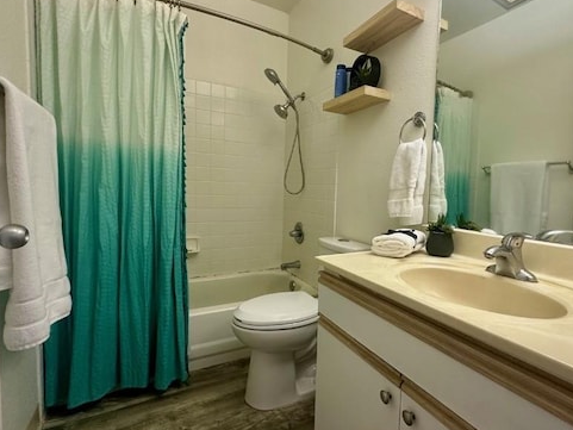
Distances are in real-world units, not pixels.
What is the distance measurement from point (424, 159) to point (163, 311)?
4.71ft

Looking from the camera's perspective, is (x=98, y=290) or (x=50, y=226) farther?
(x=98, y=290)

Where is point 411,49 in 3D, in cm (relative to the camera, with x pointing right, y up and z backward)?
(56, 73, -125)

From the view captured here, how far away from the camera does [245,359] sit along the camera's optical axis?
75.5 inches

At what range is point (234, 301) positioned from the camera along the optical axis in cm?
227

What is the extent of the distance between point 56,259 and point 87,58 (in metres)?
0.91

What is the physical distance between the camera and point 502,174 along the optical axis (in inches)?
37.8

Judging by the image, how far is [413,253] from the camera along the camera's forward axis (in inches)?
44.9

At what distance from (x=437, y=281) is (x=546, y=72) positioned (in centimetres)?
73

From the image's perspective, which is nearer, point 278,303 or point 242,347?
point 278,303

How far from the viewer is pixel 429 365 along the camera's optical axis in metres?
0.61

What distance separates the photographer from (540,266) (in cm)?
82

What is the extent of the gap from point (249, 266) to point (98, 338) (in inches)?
43.1

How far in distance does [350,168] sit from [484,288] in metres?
0.97

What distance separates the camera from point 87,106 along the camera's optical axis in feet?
4.75

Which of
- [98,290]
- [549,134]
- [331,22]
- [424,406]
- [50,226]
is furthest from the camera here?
[331,22]

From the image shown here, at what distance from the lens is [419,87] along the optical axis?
1.21 metres

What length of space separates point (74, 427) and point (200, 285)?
92cm

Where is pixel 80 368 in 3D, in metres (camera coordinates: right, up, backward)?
(-0.90, -0.68, -1.46)

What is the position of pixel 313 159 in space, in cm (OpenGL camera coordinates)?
(20, 38, -202)

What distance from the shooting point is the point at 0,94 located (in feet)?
3.13

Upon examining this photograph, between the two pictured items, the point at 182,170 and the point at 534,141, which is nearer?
the point at 534,141

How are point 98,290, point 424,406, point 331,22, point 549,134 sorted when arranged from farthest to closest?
point 331,22, point 98,290, point 549,134, point 424,406
